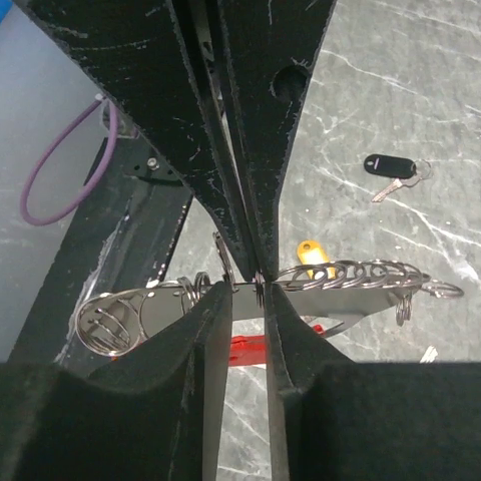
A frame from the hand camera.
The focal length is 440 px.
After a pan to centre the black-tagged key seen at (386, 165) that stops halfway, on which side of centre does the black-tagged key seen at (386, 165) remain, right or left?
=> right
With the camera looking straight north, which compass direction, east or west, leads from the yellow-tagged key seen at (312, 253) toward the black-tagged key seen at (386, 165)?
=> east
